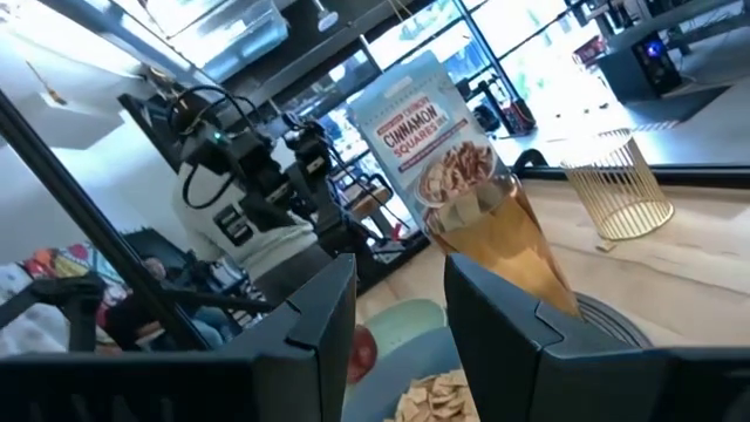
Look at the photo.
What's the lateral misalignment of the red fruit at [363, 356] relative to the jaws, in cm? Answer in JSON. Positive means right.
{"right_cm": -2.5}

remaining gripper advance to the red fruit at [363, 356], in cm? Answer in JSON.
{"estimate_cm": 25.7}

